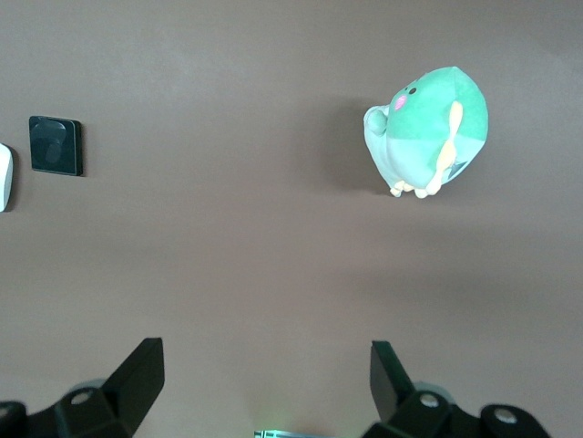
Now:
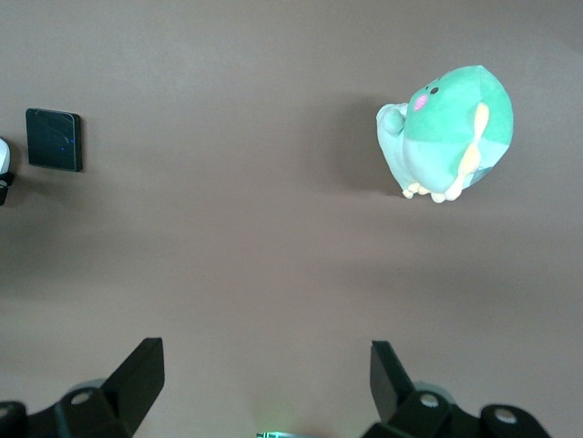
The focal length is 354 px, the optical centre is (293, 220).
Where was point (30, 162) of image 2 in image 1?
[33, 167]
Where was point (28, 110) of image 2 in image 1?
[31, 118]
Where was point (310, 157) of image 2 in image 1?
[300, 158]
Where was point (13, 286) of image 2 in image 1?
[16, 288]
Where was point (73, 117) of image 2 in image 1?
[74, 123]
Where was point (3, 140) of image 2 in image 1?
[6, 147]
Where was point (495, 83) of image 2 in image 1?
[469, 83]
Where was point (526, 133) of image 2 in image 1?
[509, 132]
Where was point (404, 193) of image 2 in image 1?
[392, 192]
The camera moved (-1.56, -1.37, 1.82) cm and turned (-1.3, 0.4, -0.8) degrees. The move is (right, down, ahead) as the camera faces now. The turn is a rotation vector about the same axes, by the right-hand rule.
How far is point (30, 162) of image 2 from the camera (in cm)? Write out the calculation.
Match in image 1: (33, 167)
Lens distortion: small
Corrected for the turn = (33, 167) rotated by (1.3, -0.4, 0.8) degrees = (29, 155)
Disparity in y = 155 - 162 = -7 px, too small to triangulate
Estimated depth: about 52.3 cm
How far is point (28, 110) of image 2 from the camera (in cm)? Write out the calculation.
Match in image 1: (31, 118)
Lens distortion: small
Corrected for the turn = (31, 118) rotated by (1.3, -0.4, 0.8) degrees = (27, 105)
Disparity in y = 105 - 110 = -5 px, too small to triangulate
Estimated depth: about 50.1 cm
